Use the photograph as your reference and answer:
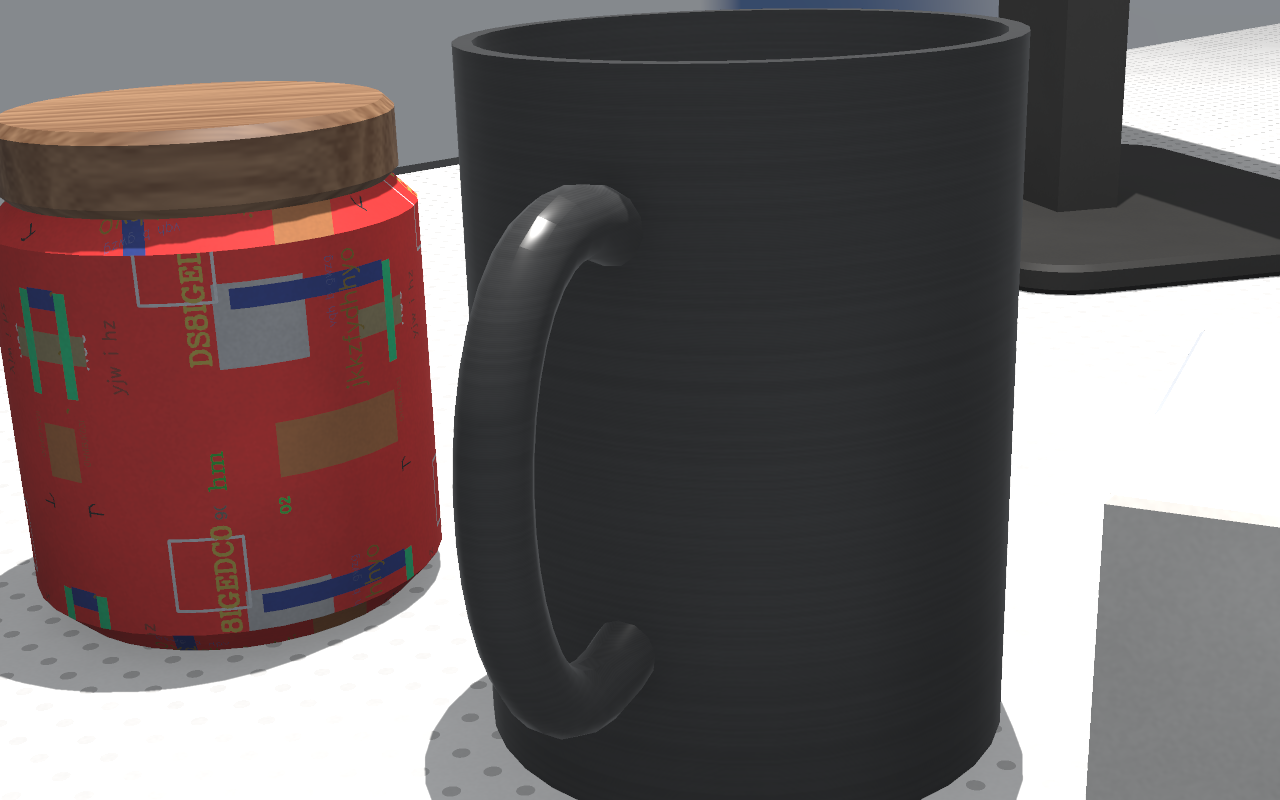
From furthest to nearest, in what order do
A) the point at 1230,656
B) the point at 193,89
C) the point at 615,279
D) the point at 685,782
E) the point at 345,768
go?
the point at 193,89 → the point at 345,768 → the point at 685,782 → the point at 615,279 → the point at 1230,656

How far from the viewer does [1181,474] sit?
0.167m

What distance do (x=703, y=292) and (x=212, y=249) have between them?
101 millimetres

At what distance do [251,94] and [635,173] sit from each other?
0.132 metres

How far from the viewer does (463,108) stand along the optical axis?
0.769 feet

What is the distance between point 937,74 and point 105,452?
0.526 feet

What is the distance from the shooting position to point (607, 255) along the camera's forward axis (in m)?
0.211

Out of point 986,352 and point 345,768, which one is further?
point 345,768

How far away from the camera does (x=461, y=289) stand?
56.3 cm

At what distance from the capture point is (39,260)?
0.277m

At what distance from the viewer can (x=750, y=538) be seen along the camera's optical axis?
0.224m

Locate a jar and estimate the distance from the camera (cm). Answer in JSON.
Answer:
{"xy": [217, 358], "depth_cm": 27.8}

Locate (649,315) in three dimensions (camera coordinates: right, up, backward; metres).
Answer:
(0.001, 0.011, -0.217)

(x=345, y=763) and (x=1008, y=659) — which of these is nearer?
(x=345, y=763)

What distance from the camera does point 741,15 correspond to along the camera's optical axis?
0.284m

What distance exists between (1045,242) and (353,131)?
13.17 inches

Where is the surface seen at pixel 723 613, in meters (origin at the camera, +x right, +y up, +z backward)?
(0.012, -0.030, -0.228)

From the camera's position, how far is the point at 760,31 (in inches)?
11.19
